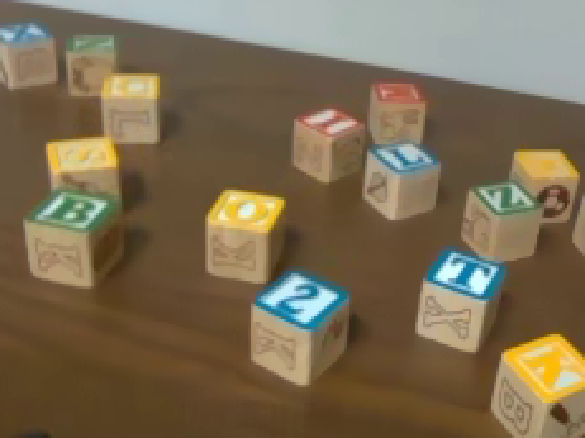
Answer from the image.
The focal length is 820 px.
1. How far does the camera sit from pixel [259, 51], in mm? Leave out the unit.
628
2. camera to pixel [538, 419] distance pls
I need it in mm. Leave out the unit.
296
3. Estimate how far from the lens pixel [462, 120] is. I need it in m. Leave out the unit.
0.55
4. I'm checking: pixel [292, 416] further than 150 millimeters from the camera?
yes
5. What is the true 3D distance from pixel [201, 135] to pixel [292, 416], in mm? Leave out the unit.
235
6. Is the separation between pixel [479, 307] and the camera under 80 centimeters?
yes
